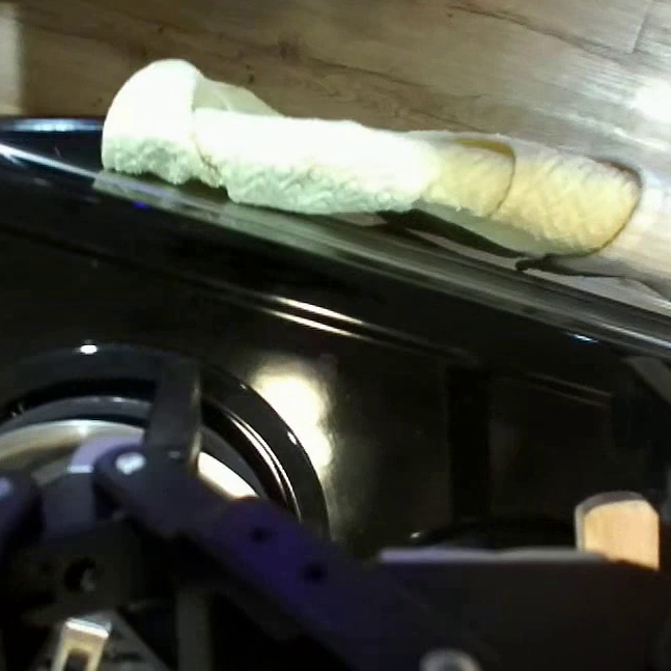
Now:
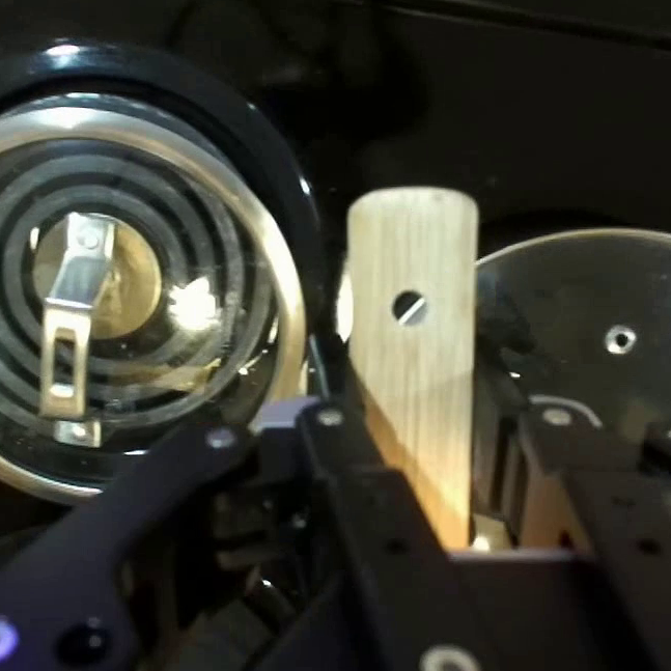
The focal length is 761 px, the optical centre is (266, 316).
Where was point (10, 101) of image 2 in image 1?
[47, 392]
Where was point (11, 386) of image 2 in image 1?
hidden
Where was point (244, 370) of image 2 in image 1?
hidden
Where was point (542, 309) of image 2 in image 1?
hidden
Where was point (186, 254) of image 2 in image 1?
hidden
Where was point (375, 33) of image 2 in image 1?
[399, 372]
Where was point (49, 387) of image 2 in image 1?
out of view
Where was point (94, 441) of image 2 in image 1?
out of view
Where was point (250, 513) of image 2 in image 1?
on the gripper
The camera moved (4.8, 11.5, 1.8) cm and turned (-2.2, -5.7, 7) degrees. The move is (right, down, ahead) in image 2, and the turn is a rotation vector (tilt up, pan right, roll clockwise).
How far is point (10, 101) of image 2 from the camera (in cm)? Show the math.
Same point in image 1: (47, 392)
Lens distortion: small
Without the rotation = (47, 392) rotated by (2.2, 5.7, -7) degrees = (136, 382)
Parallax in y = 382 − 101 = 281 px
Pixels from centre = 382 − 316 = 66 px
Depth = (focal length × move down − pixels from centre × move ahead) ÷ parallax = (761 × 11.5 − 66 × 1.8) ÷ 281 = (8751.5 − 118.8) ÷ 281 = 8632.7 ÷ 281 = 30.7 cm
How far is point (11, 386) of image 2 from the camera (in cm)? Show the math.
Same point in image 1: hidden, so can't triangulate
Depth ≈ 32.7 cm
